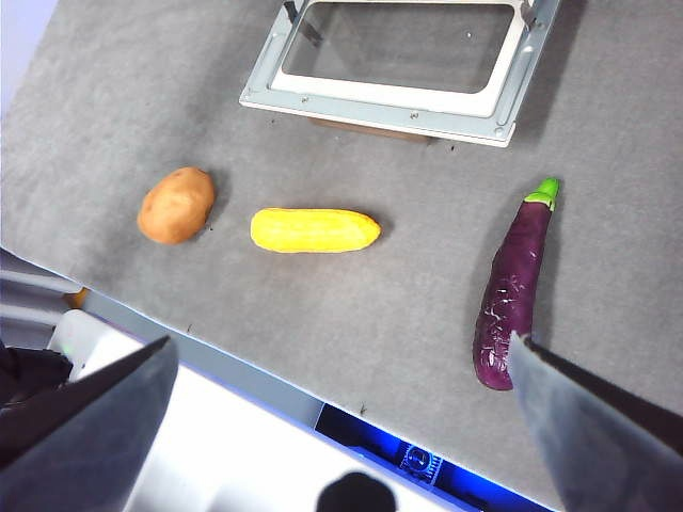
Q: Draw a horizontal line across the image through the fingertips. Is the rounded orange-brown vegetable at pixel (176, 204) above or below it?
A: above
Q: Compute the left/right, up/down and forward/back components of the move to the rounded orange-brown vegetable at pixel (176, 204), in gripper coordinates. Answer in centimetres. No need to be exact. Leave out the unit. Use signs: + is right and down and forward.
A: (-18, 6, 39)
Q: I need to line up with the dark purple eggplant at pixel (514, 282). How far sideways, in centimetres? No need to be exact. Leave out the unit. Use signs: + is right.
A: 12
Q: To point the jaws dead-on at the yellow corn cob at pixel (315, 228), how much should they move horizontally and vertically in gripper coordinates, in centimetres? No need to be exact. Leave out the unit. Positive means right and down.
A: (-3, 7)
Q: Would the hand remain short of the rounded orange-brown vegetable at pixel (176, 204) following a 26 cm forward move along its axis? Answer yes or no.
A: yes
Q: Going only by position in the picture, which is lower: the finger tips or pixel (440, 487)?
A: pixel (440, 487)
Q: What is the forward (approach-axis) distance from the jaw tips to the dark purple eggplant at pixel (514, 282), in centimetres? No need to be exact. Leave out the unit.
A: 22
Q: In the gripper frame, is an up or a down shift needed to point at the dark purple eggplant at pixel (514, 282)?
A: down
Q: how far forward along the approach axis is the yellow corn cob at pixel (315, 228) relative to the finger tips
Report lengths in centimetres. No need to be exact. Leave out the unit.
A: 32
